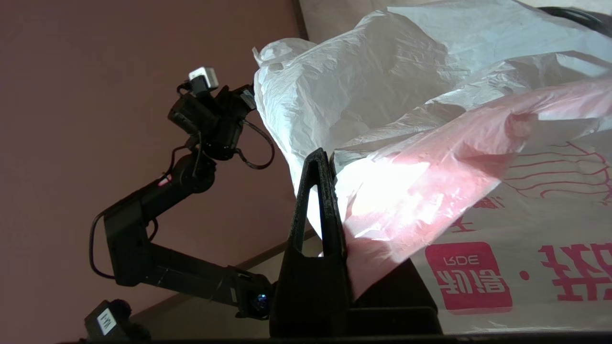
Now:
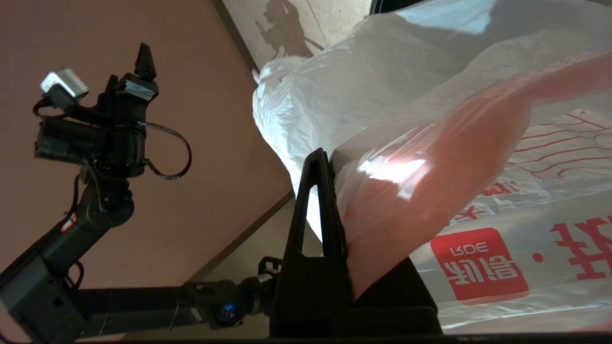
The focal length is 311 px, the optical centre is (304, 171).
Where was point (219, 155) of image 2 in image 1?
[275, 171]
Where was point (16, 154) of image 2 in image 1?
[131, 124]
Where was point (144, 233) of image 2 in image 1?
[200, 219]
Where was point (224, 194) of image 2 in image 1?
[271, 207]
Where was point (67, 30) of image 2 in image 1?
[194, 44]
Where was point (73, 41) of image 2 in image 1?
[195, 53]
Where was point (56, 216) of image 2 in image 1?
[140, 182]
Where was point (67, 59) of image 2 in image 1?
[187, 64]
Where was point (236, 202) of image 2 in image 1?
[279, 217]
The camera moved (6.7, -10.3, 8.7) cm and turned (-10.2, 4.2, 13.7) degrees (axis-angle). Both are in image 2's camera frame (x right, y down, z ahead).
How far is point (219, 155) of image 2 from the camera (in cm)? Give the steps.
Match in image 1: (275, 171)
Lens distortion: small
Corrected for the turn = (275, 171) rotated by (10.2, -4.2, -13.7) degrees = (246, 125)
Disparity in y = 125 - 155 = -30 px
Pixels from centre = 125 - 171 = -46 px
Depth = (focal length * move down - pixels from centre * move ahead) / disparity = (311 * (-10.3) - (-46) * 8.7) / (-30) = (-3203.3 - (-400.2)) / (-30) = -2803.1 / (-30) = 93.4 cm
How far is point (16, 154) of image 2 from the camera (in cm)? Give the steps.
Match in image 1: (131, 124)
Lens distortion: small
Corrected for the turn = (131, 124) rotated by (10.2, -4.2, -13.7) degrees = (80, 112)
Disparity in x = 80 - 16 = 64 px
Pixels from centre = 80 - 304 = -224 px
Depth = (focal length * move right - pixels from centre * move ahead) / disparity = (311 * 6.7 - (-224) * 8.7) / 64 = (2083.7 - (-1948.8)) / 64 = 4032.5 / 64 = 63.0 cm
